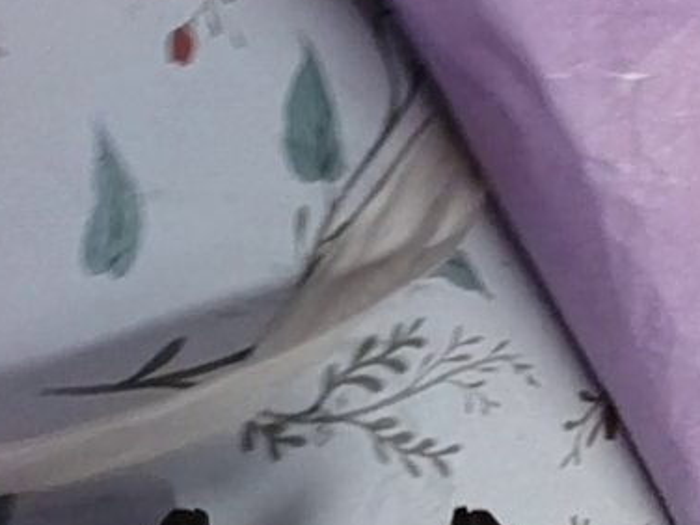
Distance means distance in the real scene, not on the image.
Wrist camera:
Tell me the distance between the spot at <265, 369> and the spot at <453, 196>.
Straight line: 2.4 in.
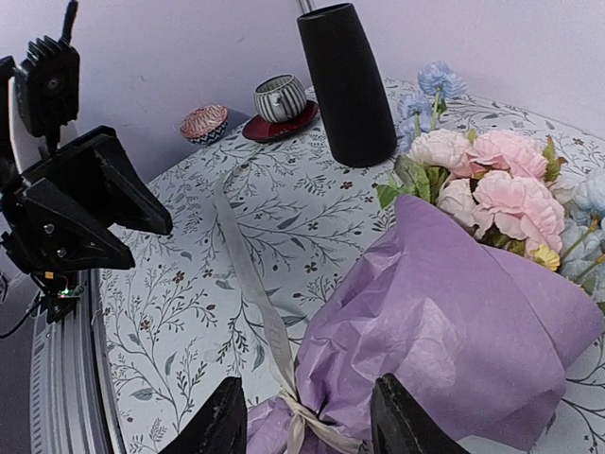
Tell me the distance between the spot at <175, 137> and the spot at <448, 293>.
Straight line: 27.9 in.
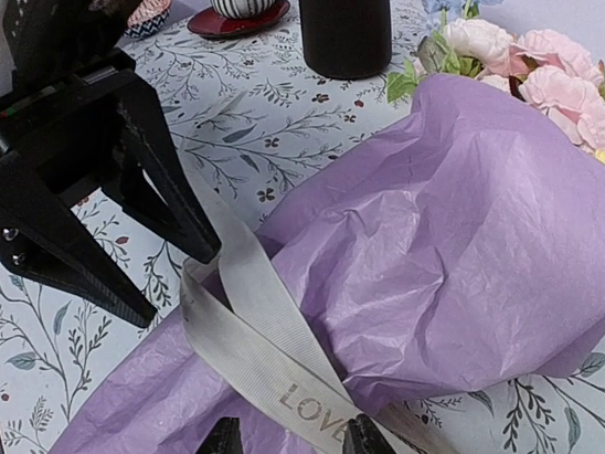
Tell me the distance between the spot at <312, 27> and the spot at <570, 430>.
Straight line: 15.5 in.
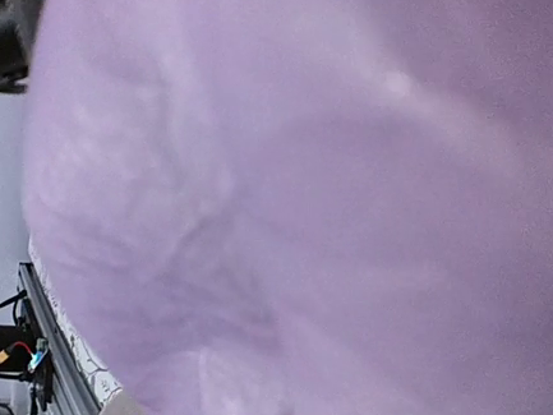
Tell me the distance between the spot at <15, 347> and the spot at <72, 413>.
Straight line: 6.2 in.
